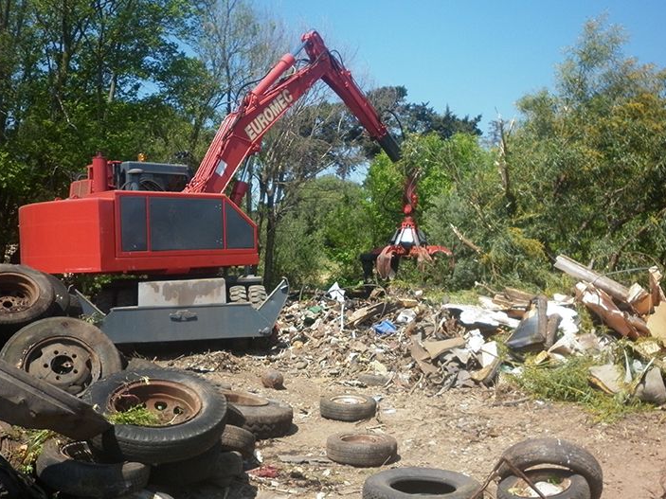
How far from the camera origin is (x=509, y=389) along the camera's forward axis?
9095 millimetres

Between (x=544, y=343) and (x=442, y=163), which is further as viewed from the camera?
(x=442, y=163)

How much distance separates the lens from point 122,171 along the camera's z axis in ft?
37.2

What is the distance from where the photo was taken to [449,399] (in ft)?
29.9

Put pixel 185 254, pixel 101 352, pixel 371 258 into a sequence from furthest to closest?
pixel 371 258 > pixel 185 254 > pixel 101 352

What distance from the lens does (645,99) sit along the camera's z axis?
13.6 metres

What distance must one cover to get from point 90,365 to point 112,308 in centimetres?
261

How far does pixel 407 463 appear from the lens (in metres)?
6.88

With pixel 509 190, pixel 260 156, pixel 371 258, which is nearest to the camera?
pixel 509 190

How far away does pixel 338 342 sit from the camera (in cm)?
1148

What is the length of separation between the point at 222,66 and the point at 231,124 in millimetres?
9355

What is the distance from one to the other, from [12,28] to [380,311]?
10.3 metres

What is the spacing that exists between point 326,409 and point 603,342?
3.60 metres

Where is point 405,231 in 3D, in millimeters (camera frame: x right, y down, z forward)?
(1417, -354, 15188)

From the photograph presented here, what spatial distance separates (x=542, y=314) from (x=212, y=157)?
18.6ft

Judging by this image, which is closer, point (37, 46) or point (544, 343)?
point (544, 343)

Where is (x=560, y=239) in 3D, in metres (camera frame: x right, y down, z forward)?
(4.01, -0.18, 13.50)

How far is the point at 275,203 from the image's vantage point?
870 inches

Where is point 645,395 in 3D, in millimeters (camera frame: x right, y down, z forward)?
(3362, 1570, 8173)

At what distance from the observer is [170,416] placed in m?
6.21

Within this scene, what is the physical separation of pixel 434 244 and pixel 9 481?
11.3 m

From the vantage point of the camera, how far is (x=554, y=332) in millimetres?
9605

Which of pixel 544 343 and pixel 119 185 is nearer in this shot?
pixel 544 343
